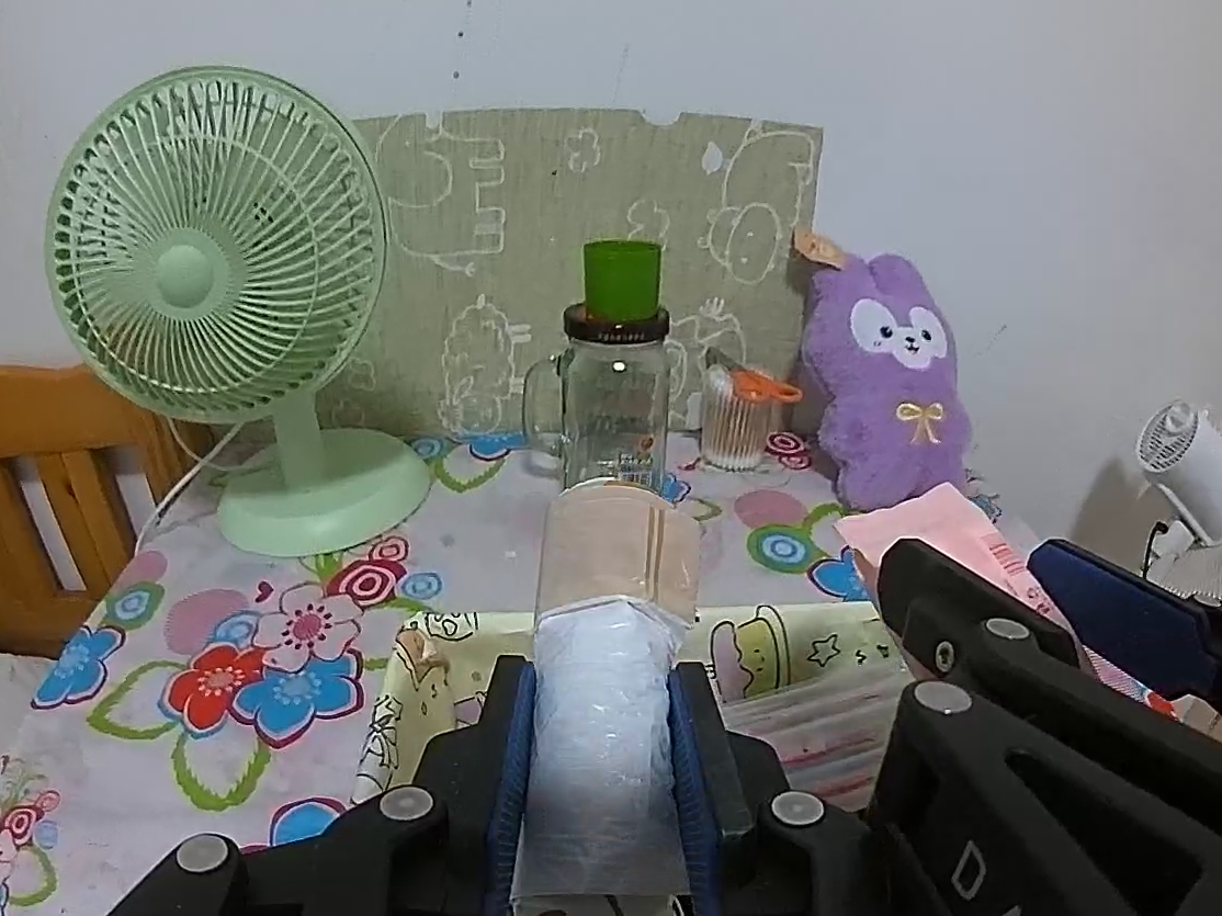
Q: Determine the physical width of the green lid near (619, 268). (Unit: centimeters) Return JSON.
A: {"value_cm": 4.8}
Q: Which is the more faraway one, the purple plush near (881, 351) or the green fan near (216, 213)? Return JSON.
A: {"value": "purple plush"}
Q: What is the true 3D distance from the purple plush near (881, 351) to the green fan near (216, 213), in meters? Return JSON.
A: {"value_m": 0.455}
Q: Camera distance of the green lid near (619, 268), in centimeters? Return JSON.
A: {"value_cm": 41.0}
